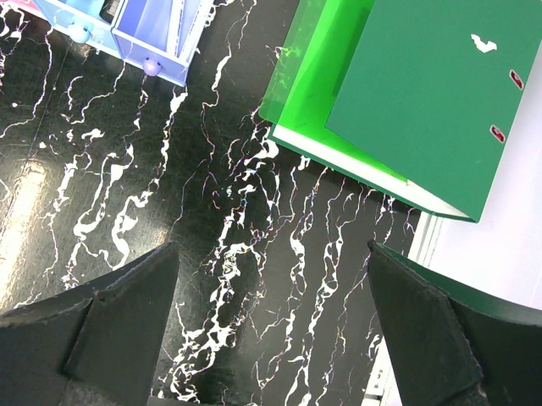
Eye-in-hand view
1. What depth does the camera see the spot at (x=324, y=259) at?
467 millimetres.
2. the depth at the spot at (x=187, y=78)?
402 millimetres.
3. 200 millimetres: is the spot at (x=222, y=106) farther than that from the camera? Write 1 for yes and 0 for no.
1
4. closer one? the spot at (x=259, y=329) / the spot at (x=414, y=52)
The spot at (x=414, y=52).
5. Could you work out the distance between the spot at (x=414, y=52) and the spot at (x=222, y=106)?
229 millimetres.
